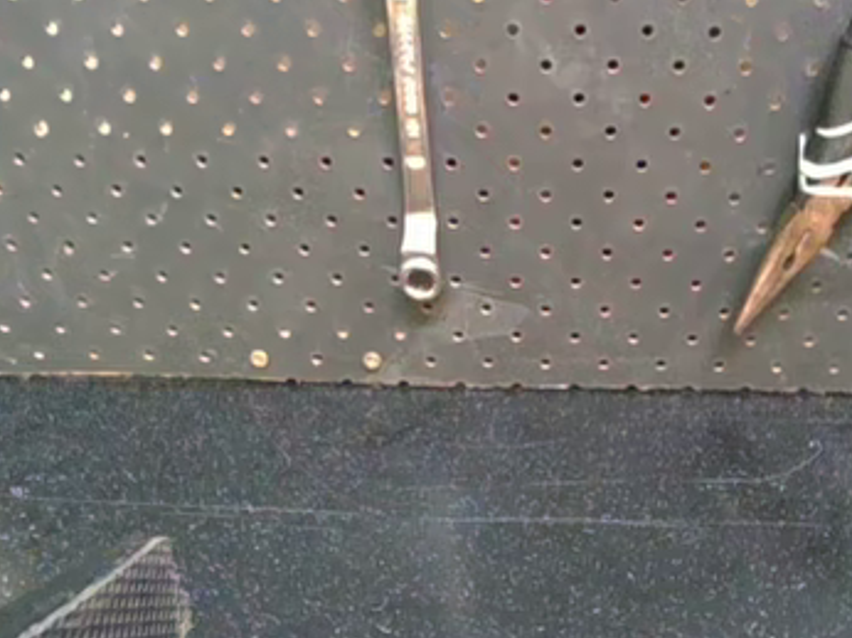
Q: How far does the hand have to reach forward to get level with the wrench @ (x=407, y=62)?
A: 23.5 centimetres forward.
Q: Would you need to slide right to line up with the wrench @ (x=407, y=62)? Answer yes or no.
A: No.
